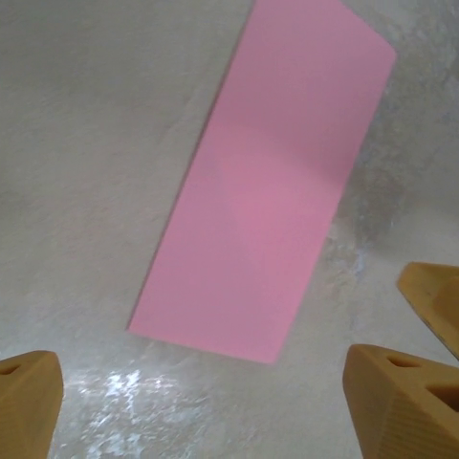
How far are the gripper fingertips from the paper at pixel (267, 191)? 12.6 cm from the fingertips.
